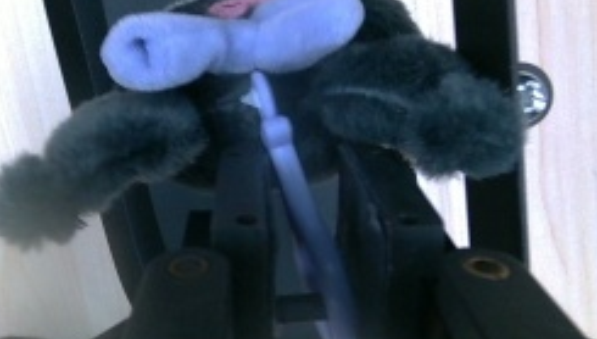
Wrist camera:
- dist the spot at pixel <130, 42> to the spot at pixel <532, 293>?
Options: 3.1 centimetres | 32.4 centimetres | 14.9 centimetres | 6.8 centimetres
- 6.8 centimetres
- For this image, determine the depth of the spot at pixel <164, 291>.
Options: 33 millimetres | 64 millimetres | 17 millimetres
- 64 millimetres
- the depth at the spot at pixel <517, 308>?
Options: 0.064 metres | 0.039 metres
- 0.064 metres
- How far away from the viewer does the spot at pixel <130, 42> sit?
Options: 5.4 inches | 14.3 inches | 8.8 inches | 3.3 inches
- 3.3 inches
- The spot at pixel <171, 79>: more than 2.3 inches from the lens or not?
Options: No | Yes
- Yes
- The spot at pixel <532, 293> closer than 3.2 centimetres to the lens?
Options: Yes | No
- No
